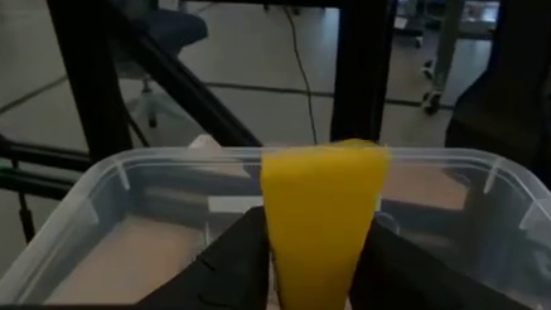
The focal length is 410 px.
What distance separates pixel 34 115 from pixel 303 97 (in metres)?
1.435

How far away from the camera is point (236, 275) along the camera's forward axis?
0.069 meters

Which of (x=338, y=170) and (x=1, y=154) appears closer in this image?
(x=338, y=170)

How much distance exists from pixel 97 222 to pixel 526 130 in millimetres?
275

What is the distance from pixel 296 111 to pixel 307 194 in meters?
2.068

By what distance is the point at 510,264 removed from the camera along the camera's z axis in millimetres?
231

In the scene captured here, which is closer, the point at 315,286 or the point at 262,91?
the point at 315,286

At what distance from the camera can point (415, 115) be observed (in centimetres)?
213.1

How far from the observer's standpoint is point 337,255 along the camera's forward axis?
8.5 centimetres

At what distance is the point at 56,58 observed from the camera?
2875 millimetres

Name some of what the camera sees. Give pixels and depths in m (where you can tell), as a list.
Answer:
- clear plastic tub [177, 182]
- yellow block [322, 250]: 0.084 m

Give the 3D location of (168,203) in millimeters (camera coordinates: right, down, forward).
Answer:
(-73, 33, 277)

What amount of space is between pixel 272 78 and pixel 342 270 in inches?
96.53

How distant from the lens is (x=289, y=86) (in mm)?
2387

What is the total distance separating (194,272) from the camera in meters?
0.070

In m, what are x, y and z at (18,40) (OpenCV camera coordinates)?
(-2.097, -0.931, 3.266)

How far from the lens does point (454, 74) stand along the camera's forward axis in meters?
2.465

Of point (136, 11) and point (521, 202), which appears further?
point (136, 11)
